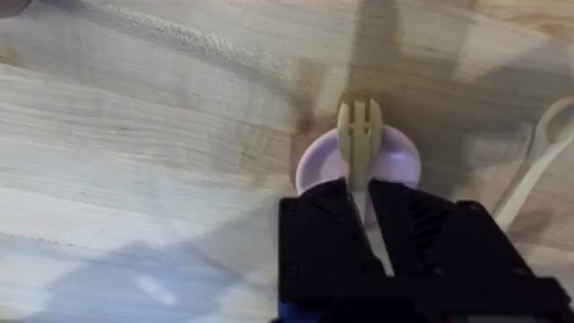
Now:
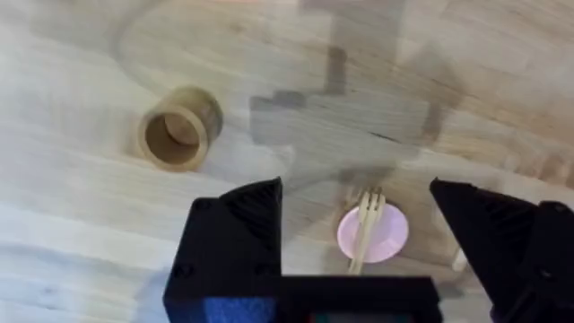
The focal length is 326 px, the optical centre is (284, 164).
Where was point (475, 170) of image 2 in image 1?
[561, 57]
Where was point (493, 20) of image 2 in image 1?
out of view
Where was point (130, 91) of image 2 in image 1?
out of view
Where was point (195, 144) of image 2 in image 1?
out of view
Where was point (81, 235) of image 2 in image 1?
out of view
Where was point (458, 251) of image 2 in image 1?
[502, 206]
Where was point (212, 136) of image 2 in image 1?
out of view
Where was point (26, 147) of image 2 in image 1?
out of view
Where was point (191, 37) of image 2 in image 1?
out of view
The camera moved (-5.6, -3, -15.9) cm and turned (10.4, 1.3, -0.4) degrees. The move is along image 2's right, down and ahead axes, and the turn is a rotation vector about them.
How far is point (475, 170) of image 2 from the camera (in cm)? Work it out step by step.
In image 1: (561, 57)
Lens distortion: small
Without the rotation = (561, 57) rotated by (-10.4, -1.3, 0.4) degrees = (538, 123)
Shift in x = 538 - 475 = 63 px
Pixels from centre = 538 - 284 = 254 px
Depth = (focal length · move right - pixels from centre · move ahead) / shift = (326 · (-5.6) - 254 · (-15.9)) / 63 = (-1825.6 - (-4038.6)) / 63 = 2213 / 63 = 35.1 cm
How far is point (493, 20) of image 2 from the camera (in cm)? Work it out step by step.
In image 1: out of view, so can't triangulate
Estimated depth ≈ 29.4 cm
